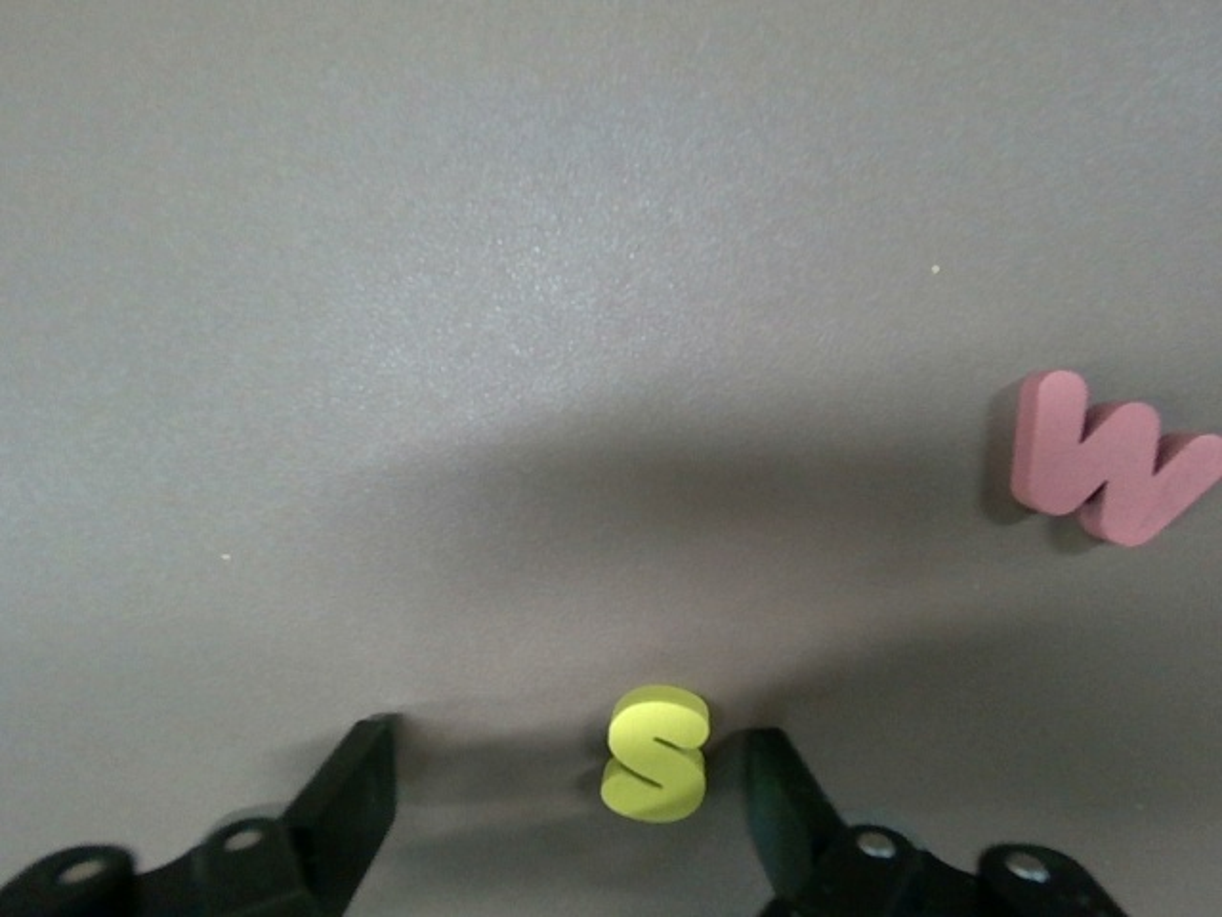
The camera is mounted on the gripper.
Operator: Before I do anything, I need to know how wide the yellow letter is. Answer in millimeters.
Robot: ~17 millimetres.
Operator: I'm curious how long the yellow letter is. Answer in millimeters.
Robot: ~26 millimetres.
